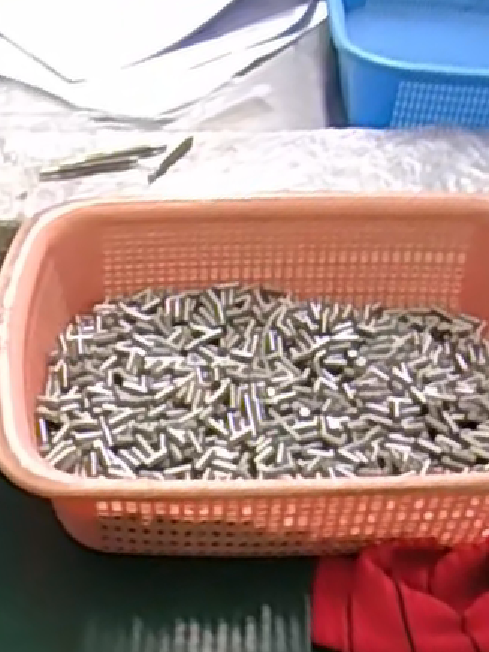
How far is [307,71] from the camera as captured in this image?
84.0cm

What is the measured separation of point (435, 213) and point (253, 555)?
0.23m

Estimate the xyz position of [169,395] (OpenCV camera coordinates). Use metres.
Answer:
(-0.037, 0.034, 0.473)

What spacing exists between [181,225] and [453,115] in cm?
27.1

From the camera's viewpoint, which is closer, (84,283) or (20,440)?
(20,440)

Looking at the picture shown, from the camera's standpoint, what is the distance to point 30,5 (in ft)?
3.18

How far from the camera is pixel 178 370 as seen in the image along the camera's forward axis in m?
0.49

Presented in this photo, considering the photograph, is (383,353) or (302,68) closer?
(383,353)

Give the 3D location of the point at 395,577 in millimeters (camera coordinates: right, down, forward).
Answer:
(66, 110, 414)

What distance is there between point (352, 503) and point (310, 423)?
7.5cm

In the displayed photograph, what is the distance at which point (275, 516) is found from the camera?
1.330ft

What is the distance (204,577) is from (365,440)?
105 millimetres

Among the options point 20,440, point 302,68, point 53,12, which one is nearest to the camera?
point 20,440

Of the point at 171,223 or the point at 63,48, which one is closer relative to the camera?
the point at 171,223

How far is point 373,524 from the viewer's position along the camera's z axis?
41.5cm

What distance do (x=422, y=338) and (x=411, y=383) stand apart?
0.167 ft

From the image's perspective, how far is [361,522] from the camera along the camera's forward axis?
414 mm

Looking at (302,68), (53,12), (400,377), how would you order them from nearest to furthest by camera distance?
(400,377) → (302,68) → (53,12)

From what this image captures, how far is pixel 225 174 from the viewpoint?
63.8 cm

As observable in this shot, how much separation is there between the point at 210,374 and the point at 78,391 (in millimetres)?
68

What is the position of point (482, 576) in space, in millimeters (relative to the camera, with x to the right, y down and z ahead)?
(105, 111, 421)

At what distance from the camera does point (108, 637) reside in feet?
1.34

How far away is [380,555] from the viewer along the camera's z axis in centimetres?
41.8
